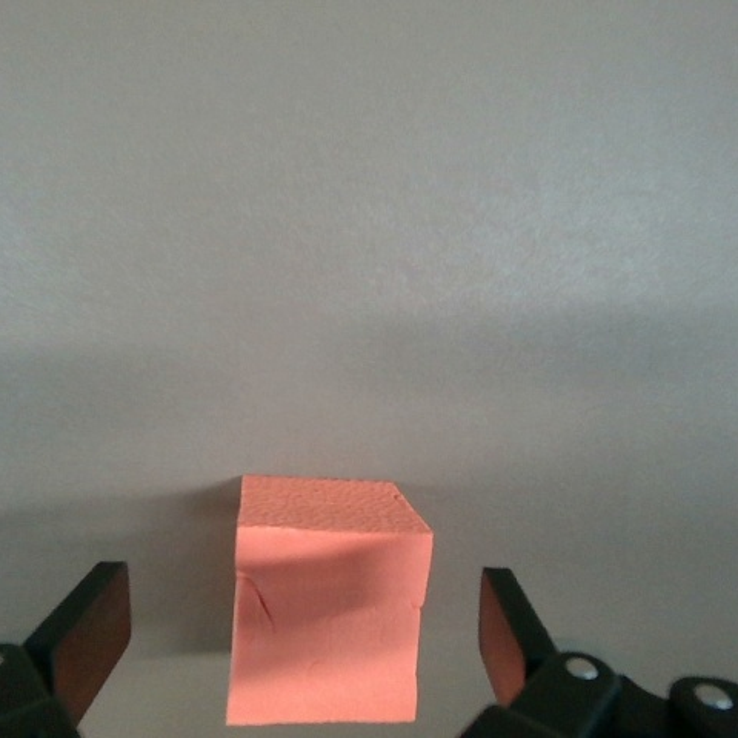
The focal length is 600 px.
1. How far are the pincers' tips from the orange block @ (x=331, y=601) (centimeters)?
1.0 centimeters.
